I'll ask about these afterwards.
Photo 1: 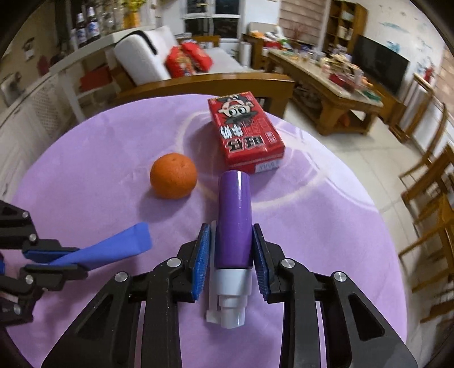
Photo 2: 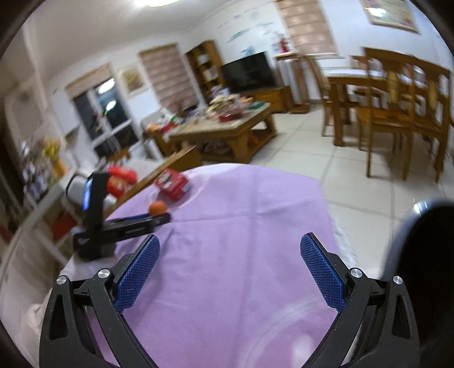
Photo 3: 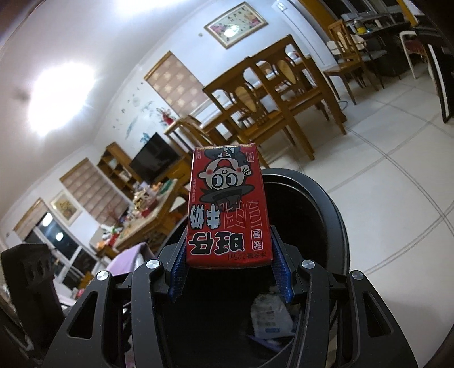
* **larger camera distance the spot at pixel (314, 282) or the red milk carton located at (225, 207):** the red milk carton located at (225, 207)
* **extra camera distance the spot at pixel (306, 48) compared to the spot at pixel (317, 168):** 77.8 cm
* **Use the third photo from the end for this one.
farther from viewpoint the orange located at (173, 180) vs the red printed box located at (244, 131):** the red printed box
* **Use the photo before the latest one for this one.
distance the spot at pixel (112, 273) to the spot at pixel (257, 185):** 27.6 cm
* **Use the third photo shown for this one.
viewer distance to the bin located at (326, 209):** 13.1 cm
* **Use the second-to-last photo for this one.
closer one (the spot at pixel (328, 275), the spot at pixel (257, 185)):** the spot at pixel (328, 275)
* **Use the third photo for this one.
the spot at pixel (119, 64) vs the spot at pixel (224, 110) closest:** the spot at pixel (224, 110)
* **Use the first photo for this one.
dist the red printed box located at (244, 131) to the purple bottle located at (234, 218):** 8.5 cm
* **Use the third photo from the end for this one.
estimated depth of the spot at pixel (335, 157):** 17.8 cm
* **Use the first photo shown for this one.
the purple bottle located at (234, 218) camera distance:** 11.6 cm
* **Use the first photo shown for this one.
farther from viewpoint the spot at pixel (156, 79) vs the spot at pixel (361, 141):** the spot at pixel (361, 141)
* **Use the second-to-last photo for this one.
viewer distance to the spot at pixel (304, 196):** 24.6 cm
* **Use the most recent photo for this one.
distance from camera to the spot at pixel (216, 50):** 253.0 cm
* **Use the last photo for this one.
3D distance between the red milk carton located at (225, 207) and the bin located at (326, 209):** 8.7 cm
